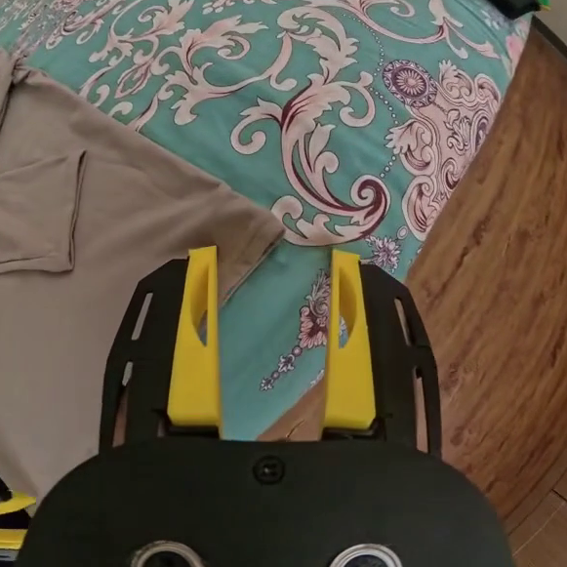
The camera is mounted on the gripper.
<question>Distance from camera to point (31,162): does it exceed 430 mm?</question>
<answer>No.</answer>
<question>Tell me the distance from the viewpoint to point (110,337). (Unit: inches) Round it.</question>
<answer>Roughly 7 in.</answer>
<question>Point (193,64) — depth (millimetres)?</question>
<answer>Roughly 184 mm.</answer>
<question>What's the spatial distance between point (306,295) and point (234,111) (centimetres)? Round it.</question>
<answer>Roughly 14 cm.</answer>
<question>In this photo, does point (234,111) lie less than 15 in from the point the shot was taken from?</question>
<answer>Yes.</answer>
